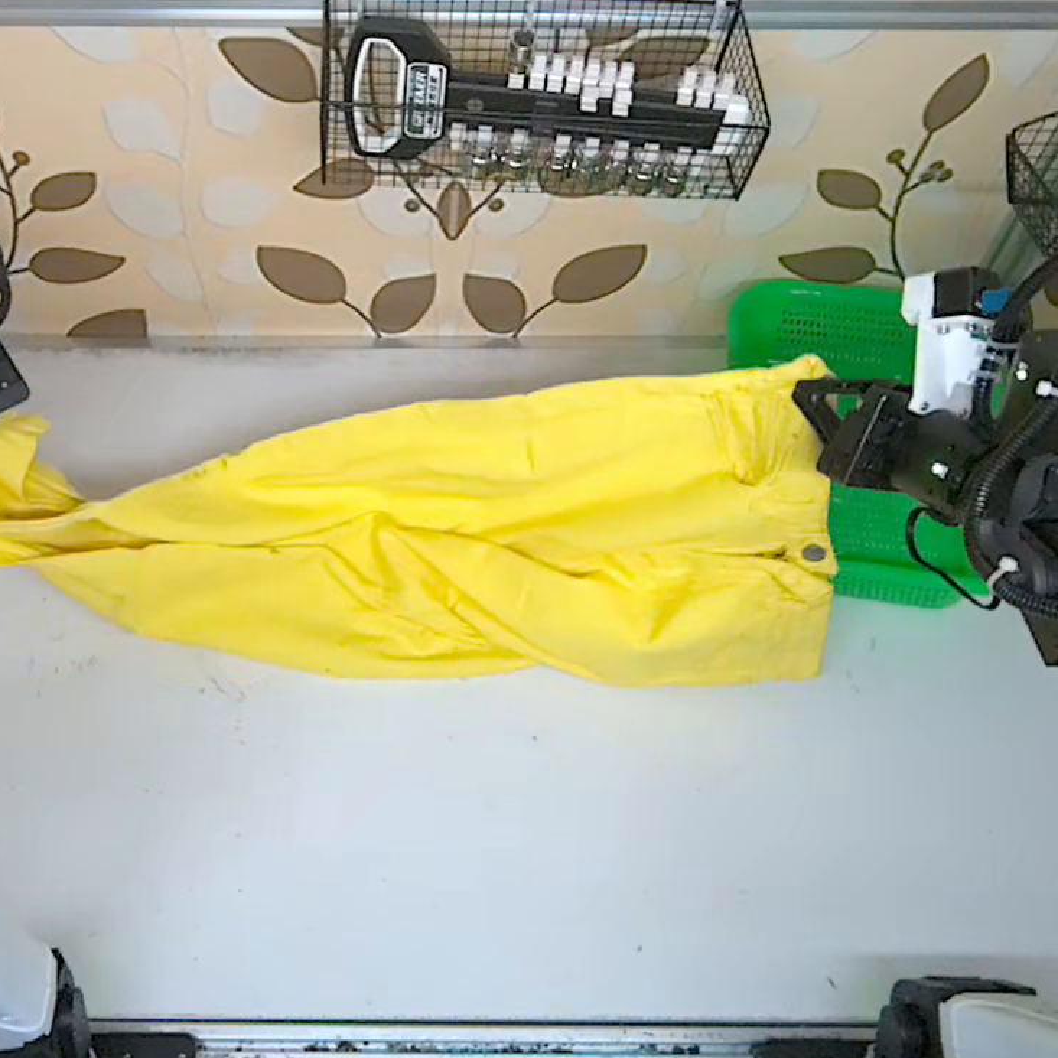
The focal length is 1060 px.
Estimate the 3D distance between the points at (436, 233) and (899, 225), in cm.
50.0
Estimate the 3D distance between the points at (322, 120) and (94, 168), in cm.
35.5
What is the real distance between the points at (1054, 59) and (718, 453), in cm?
54.9
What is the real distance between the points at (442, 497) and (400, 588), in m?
0.094
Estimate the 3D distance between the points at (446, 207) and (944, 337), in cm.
57.6
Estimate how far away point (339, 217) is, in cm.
112.5
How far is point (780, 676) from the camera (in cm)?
92.4
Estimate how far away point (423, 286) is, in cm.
120.6
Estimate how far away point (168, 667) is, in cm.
96.4
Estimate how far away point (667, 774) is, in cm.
92.3
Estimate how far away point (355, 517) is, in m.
0.993
